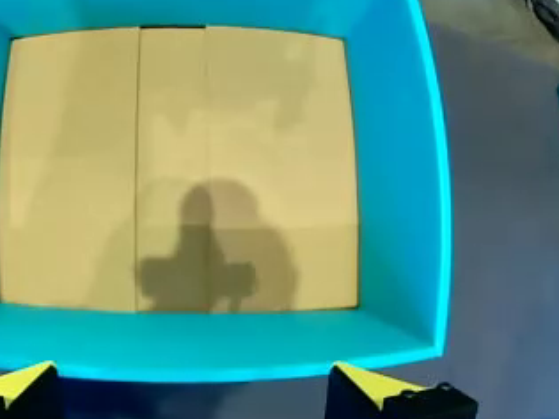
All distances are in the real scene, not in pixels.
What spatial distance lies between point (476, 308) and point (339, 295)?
0.19 meters

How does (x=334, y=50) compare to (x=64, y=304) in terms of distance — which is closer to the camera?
(x=64, y=304)

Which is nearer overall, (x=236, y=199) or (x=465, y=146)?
(x=236, y=199)

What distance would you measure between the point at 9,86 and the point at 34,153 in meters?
0.08

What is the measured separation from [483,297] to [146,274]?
39.0cm

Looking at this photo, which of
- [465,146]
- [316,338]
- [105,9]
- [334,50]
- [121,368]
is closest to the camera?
[121,368]

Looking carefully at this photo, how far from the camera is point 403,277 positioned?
0.930ft

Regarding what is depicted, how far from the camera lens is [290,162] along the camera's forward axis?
0.35 metres

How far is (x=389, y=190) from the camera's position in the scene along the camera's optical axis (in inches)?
12.22

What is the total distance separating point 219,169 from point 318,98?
12.3 cm

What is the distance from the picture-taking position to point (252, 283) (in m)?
0.34

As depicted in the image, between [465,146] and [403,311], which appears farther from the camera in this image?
[465,146]

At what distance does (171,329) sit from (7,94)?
0.28 m

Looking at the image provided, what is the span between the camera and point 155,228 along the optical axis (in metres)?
0.32

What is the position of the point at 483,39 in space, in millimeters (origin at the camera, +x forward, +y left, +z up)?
(436, -300, 234)

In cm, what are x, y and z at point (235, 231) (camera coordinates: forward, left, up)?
(33.9, 4.0, -2.0)

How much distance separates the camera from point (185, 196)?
330mm

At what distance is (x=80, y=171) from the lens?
12.14 inches

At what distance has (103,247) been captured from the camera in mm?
311

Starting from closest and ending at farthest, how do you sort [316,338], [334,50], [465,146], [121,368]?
[121,368] < [316,338] < [334,50] < [465,146]

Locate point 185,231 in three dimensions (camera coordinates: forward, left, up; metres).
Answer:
(0.329, 0.084, -0.020)

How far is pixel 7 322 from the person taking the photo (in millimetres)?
231

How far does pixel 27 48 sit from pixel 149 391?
37.3cm
